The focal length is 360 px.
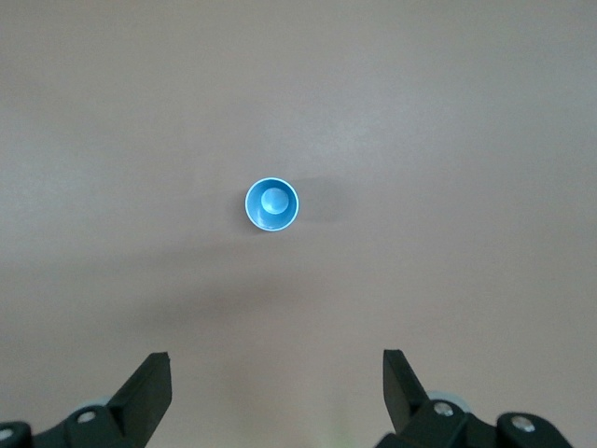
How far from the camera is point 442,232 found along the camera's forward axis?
641mm

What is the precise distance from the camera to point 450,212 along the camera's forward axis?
63.6cm

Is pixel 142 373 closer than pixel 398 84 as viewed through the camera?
Yes

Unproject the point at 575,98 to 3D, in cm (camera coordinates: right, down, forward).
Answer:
(46.9, -21.7, 61.2)

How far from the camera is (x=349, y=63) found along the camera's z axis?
23.72 inches

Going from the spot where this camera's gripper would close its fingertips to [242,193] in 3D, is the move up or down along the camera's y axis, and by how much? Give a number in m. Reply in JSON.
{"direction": "up", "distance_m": 0.115}

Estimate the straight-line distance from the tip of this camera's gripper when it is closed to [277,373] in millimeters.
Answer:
555

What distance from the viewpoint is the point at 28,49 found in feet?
1.96

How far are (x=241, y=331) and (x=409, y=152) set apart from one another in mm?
439

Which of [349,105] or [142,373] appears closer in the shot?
[142,373]

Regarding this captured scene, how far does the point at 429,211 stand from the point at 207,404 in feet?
1.79

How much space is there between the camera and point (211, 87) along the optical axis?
1.990ft

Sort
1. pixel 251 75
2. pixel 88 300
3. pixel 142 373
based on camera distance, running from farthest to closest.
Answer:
pixel 88 300
pixel 251 75
pixel 142 373

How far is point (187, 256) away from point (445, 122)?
1.659 ft

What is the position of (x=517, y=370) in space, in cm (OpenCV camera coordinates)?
(40.6, 27.2, 67.2)

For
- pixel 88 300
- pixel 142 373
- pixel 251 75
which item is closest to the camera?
pixel 142 373

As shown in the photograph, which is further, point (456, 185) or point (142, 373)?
point (456, 185)

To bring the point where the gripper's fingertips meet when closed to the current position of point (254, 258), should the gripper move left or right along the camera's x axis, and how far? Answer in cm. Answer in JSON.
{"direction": "left", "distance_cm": 7.3}

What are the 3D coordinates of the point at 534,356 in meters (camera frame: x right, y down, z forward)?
(0.438, 0.244, 0.669)

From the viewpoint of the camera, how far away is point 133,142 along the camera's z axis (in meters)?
0.62

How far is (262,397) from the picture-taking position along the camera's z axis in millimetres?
679

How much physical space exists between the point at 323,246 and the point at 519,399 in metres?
0.48

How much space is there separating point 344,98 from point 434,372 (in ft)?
1.72

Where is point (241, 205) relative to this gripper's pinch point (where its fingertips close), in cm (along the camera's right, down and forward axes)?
(-9.4, -9.4, 47.1)

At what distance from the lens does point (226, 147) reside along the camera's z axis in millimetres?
621

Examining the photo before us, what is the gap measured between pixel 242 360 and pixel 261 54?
0.54 metres

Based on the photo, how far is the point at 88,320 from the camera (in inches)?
25.88
